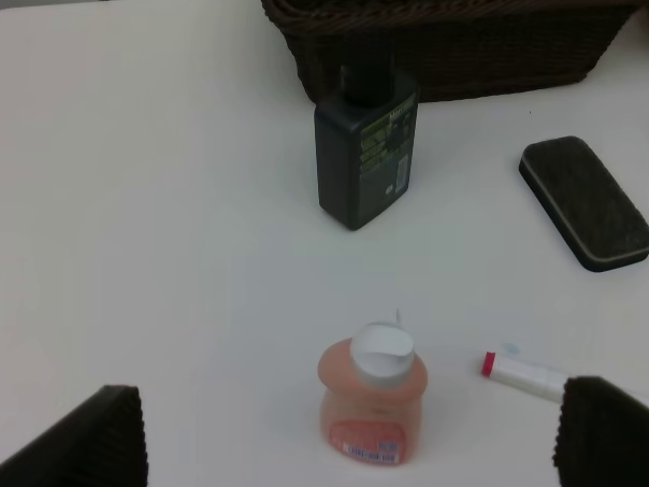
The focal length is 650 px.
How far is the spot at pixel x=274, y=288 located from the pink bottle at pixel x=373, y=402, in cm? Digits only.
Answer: 13.6
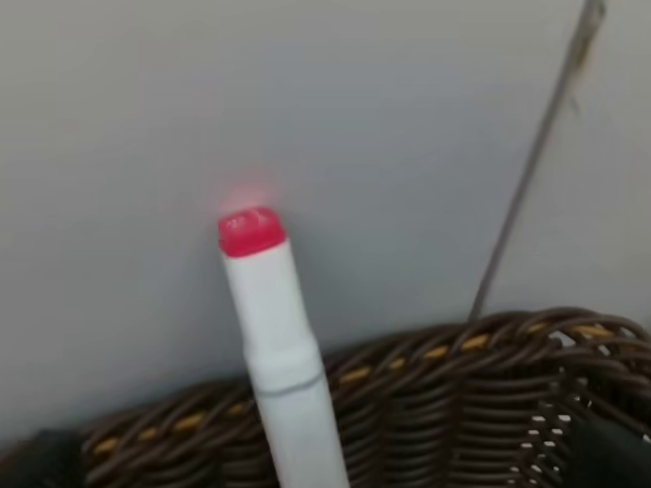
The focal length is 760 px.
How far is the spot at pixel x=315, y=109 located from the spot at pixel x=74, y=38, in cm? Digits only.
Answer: 5.6
